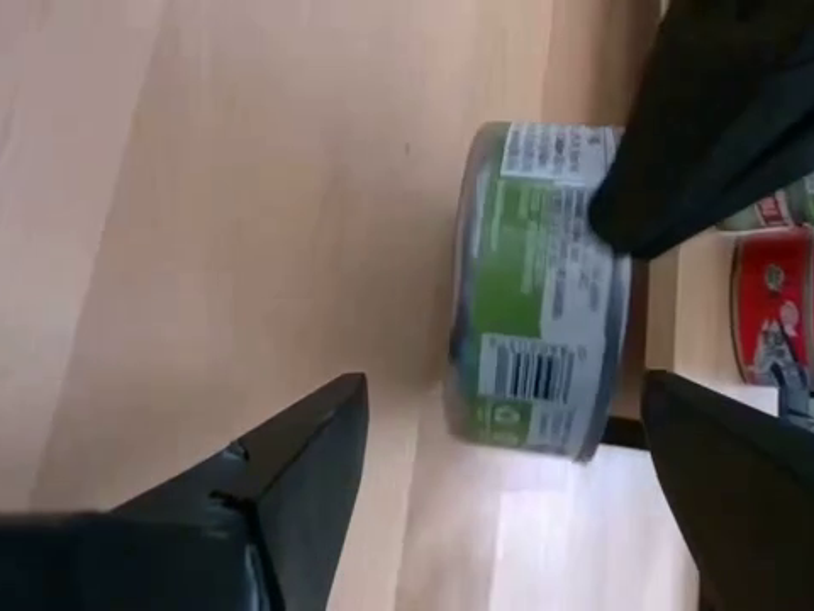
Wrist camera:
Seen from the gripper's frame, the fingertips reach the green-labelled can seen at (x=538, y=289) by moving 0.9cm right, 1.8cm up and 1.2cm forward.
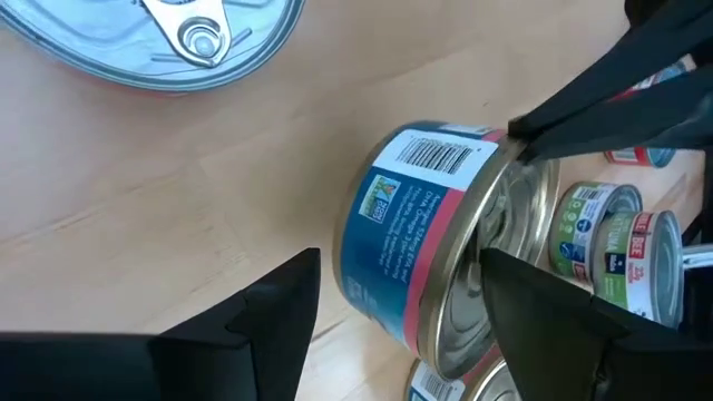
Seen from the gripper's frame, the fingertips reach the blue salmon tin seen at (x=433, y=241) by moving 0.9cm right, 1.5cm up and 1.3cm back.
